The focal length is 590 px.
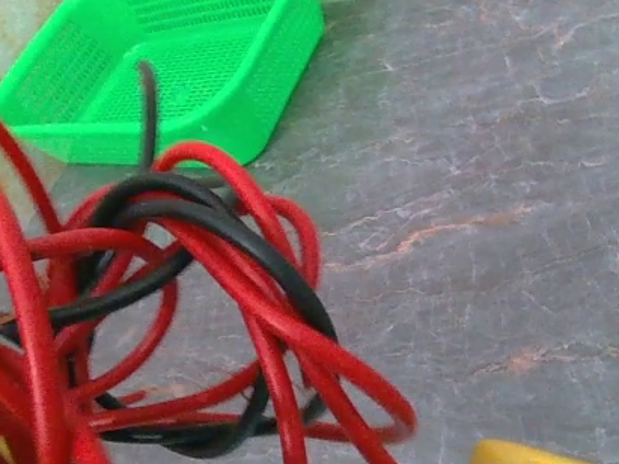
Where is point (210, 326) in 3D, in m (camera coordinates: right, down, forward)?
(-0.077, 0.072, 0.446)

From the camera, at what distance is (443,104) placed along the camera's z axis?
476 millimetres

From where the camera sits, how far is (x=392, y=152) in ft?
1.541

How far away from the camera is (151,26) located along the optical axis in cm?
72.9

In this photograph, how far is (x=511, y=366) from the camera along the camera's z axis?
1.115 ft

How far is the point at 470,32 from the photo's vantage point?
1.675 feet

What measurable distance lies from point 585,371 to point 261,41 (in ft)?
1.045

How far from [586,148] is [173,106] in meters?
0.412

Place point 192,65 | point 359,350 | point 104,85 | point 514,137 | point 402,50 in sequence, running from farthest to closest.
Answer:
point 104,85, point 192,65, point 402,50, point 514,137, point 359,350

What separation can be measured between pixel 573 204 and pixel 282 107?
0.264 meters

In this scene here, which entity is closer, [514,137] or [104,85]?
[514,137]

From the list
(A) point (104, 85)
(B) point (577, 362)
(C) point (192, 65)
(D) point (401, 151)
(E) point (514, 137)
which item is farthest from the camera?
(A) point (104, 85)

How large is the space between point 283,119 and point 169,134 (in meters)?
0.131

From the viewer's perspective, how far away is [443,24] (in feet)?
1.738

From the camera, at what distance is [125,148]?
551 mm

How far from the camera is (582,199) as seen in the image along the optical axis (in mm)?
381

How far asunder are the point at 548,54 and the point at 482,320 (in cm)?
22.3

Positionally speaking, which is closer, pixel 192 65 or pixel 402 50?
pixel 402 50

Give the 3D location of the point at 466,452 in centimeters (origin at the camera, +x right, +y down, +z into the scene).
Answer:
(8.4, 11.9, 32.3)

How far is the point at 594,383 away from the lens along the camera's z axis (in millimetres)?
318

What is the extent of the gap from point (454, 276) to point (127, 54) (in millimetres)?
555

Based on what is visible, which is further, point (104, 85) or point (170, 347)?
point (104, 85)

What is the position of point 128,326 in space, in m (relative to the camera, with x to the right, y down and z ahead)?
(-0.152, 0.079, 0.482)
